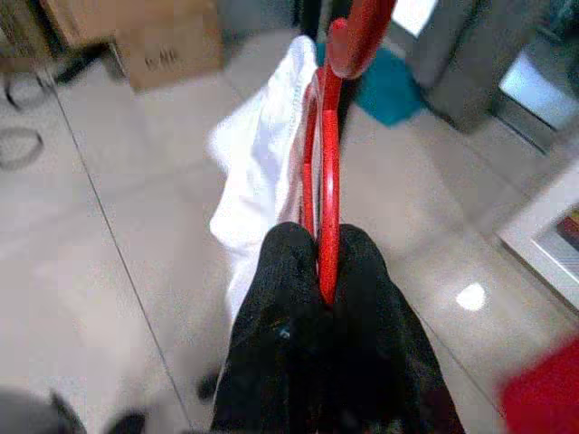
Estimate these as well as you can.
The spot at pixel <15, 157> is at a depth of 107 cm.
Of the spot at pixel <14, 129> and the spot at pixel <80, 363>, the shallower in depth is the spot at pixel <80, 363>.
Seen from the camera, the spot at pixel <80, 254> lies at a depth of 91 cm.
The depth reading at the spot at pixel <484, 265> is 91 cm.
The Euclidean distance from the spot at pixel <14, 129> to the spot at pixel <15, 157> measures 12 cm.
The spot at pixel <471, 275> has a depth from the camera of 90 cm.
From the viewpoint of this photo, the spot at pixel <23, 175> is 103 cm away.
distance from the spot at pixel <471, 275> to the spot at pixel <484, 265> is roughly 5 cm
